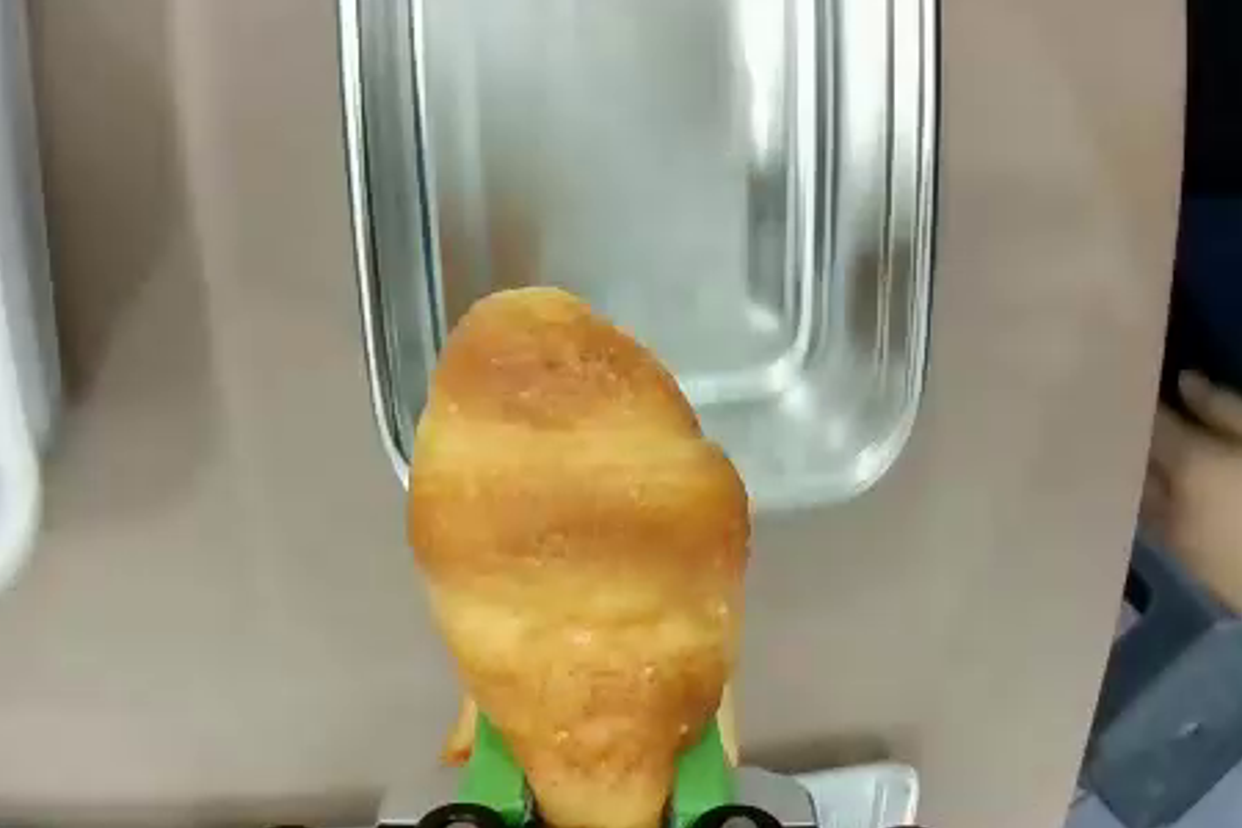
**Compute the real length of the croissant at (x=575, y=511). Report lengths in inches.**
2.5

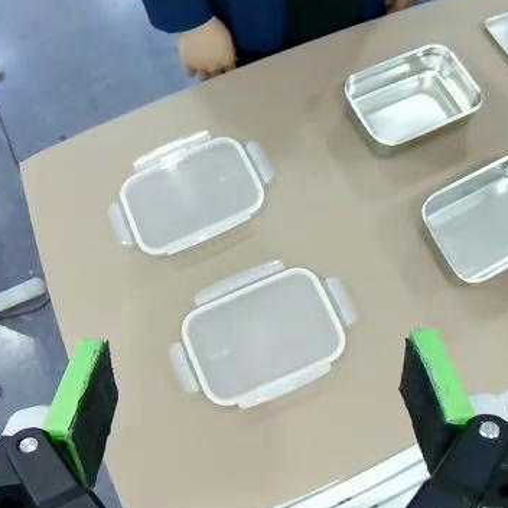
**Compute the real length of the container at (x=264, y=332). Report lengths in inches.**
9.4

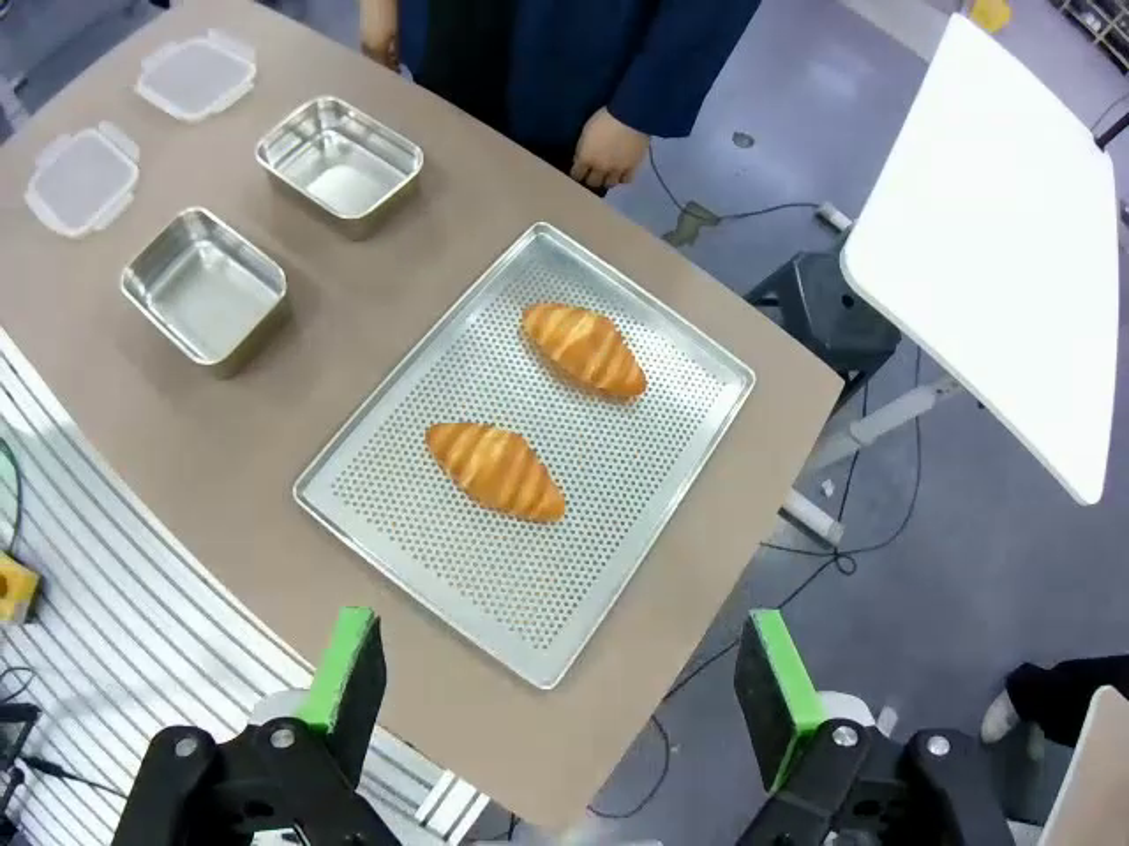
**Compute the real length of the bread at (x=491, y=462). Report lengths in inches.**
5.0

